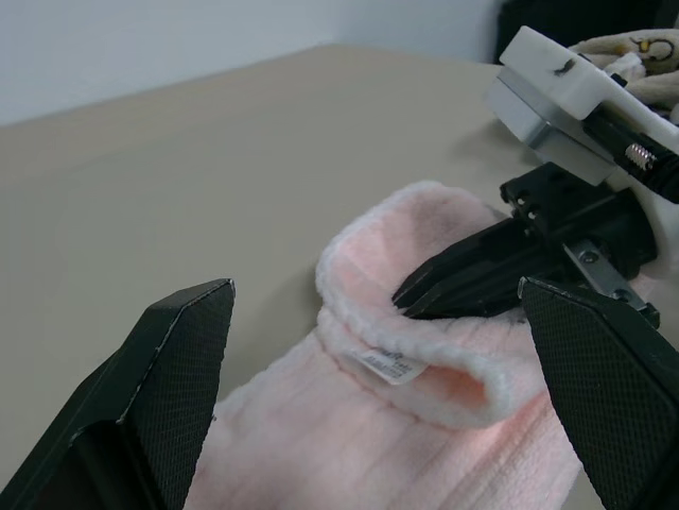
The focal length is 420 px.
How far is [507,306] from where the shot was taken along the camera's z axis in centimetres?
17.6

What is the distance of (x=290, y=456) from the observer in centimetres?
14.8

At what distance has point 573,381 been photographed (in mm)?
80

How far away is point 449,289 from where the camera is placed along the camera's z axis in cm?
17.9

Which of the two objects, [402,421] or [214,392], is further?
[402,421]

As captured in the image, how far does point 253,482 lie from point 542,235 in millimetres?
139

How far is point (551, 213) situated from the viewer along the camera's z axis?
15.9 cm

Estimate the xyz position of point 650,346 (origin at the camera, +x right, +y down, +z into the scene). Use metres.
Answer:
(0.049, 0.014, 0.065)

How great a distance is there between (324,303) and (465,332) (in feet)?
0.21

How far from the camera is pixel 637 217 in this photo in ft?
0.50

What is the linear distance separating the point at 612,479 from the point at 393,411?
0.315 ft

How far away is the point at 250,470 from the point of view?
0.14m

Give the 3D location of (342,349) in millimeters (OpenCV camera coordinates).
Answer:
(2, 38, 174)

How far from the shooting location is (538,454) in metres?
0.13

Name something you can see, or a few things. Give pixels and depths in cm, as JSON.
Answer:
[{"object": "small barcode tag", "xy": [384, 364], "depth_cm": 16.3}]

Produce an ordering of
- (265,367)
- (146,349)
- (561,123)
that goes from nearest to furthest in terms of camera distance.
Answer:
(146,349)
(561,123)
(265,367)

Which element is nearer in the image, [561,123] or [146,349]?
[146,349]

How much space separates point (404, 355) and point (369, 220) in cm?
8.3
